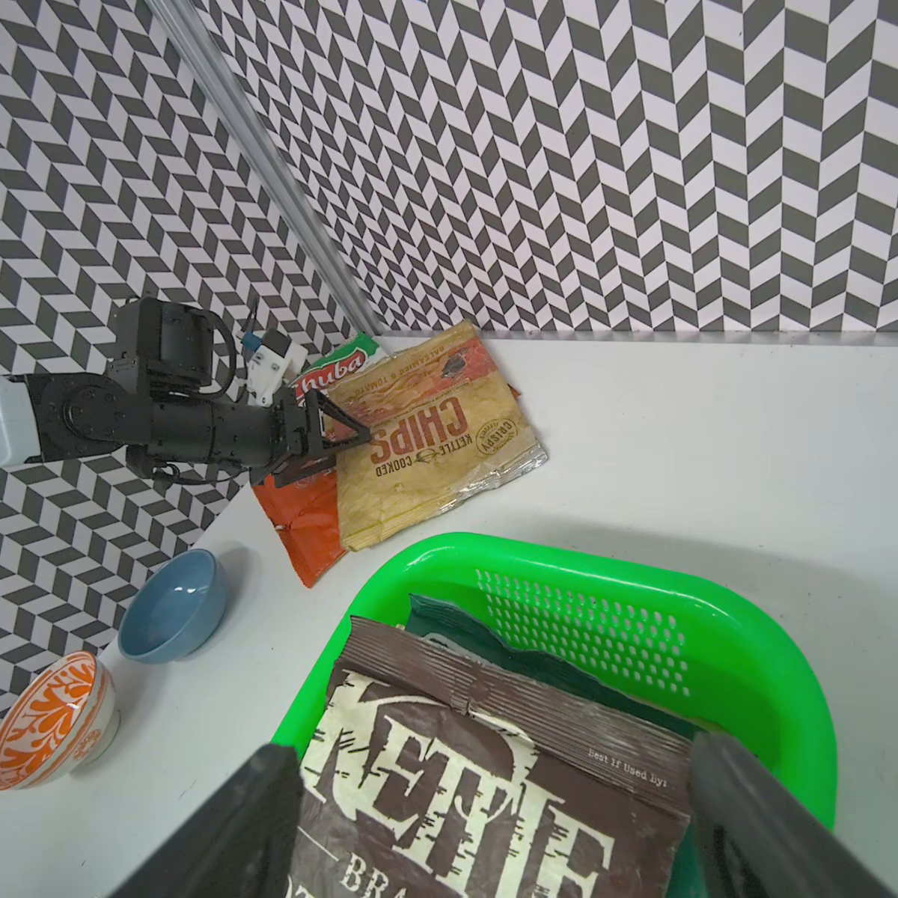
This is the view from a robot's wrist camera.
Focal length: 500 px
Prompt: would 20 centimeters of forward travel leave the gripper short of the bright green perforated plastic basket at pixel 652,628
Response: No

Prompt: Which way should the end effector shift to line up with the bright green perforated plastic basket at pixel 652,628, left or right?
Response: right

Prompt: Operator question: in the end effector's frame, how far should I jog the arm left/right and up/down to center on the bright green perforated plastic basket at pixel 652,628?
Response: 10.3 centimeters right / 10.8 centimeters down

